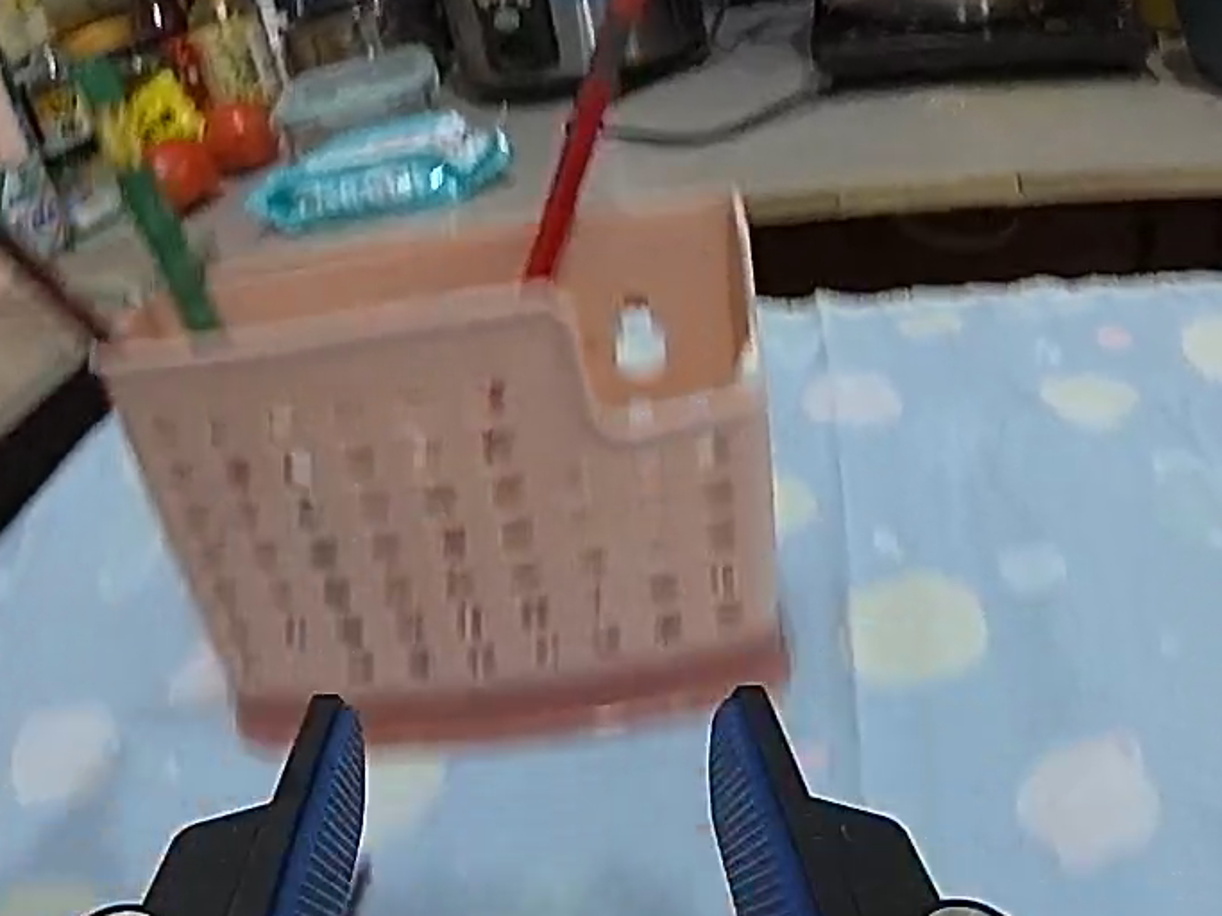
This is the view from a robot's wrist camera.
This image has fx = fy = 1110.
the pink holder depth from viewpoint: 30 centimeters
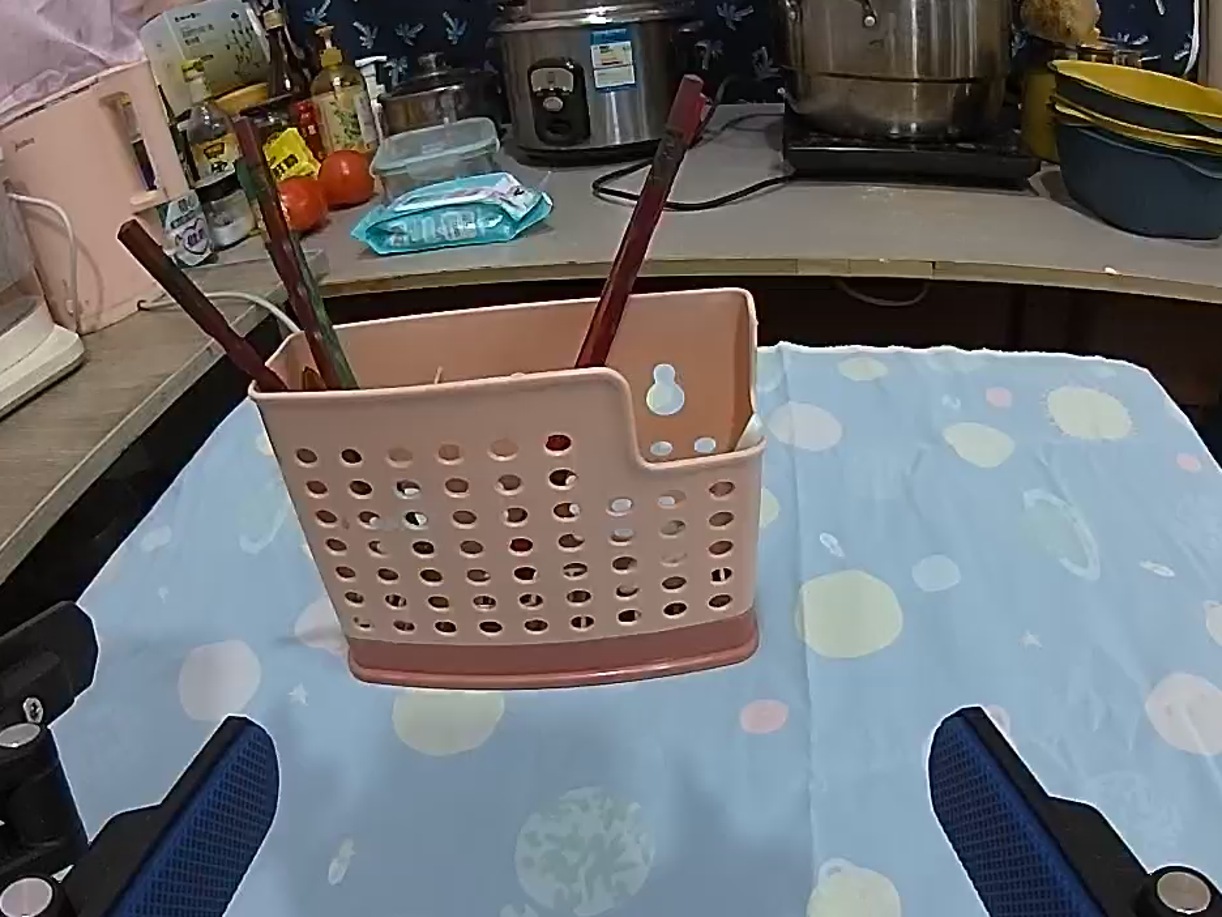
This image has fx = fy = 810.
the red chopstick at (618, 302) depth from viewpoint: 29 centimeters
